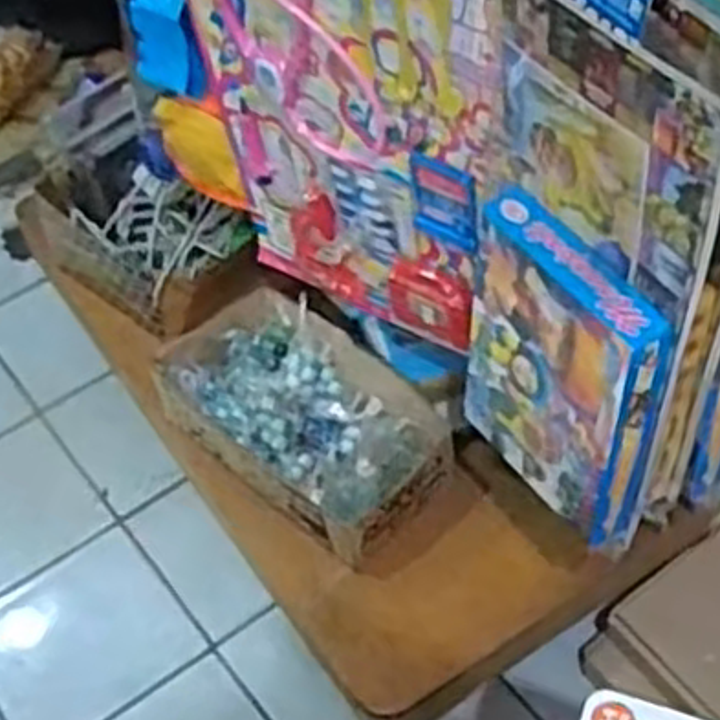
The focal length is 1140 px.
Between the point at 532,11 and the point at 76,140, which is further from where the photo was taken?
the point at 76,140

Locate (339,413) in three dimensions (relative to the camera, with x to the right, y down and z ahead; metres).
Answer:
(-0.018, 0.052, 1.104)

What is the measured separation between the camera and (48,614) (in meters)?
1.23

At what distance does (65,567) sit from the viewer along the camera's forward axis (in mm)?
1263

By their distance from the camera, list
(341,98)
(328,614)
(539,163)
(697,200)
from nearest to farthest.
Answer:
(697,200), (539,163), (341,98), (328,614)

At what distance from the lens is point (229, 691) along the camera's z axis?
3.678 ft

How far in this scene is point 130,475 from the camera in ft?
4.30

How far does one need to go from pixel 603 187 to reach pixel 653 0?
4.99 inches

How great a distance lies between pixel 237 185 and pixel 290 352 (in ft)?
0.56

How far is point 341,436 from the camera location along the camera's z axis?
1091 millimetres

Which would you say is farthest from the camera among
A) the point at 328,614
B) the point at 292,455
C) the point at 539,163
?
the point at 292,455

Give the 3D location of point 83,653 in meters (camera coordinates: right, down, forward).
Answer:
(-0.280, 0.301, 1.192)

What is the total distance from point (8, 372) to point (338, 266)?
0.62 m

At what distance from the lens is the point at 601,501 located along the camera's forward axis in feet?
2.45

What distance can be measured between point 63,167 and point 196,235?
18.4 centimetres

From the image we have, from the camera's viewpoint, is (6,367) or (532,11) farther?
(6,367)

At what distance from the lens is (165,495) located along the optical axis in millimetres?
1296

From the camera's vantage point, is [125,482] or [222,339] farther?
[125,482]

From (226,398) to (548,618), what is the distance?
372 millimetres

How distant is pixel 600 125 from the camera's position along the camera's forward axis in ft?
2.03

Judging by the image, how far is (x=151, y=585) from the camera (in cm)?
122.9

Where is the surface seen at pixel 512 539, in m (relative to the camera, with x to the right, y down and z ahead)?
(0.141, 0.166, 1.038)

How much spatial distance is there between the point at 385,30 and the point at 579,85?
0.593 ft
